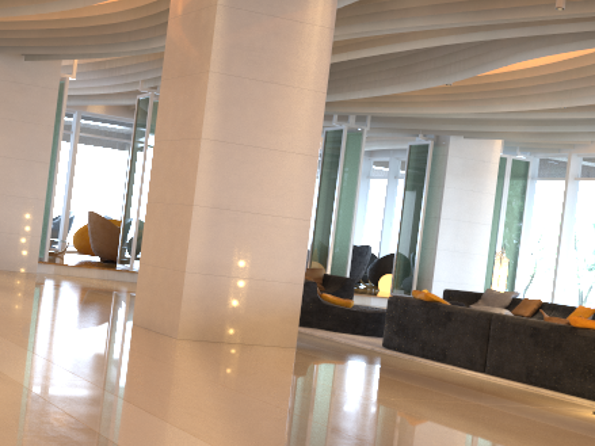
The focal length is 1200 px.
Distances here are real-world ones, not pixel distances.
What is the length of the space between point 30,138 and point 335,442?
14808mm

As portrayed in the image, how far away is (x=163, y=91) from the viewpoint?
12164 mm

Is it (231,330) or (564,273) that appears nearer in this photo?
(231,330)

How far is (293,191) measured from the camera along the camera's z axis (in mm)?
11598

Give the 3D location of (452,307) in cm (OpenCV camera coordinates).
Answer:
(151, 83, 1181)

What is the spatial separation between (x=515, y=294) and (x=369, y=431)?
12.7 meters

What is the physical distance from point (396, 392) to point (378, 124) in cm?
1528

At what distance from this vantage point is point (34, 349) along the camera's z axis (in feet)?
29.1

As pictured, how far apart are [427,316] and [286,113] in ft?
8.24

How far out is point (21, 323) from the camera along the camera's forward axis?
1079 cm

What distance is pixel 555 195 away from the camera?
25011mm

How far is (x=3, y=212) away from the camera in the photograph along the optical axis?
19891 mm

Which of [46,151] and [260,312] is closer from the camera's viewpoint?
[260,312]

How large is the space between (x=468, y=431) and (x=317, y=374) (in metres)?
2.38

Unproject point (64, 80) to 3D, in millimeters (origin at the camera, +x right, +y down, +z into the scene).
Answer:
(-4015, -2446, 20660)

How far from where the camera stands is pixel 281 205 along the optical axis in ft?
37.9

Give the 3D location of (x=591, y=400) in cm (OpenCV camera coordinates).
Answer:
(242, 146, 992)

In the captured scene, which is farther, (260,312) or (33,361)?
(260,312)

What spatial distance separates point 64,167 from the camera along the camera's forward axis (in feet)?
92.5

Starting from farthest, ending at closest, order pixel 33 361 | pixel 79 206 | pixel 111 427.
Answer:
pixel 79 206
pixel 33 361
pixel 111 427

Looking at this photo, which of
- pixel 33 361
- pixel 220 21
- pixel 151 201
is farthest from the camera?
pixel 151 201

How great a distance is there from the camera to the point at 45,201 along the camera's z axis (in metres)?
20.9

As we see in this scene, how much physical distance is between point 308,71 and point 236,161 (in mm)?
1160
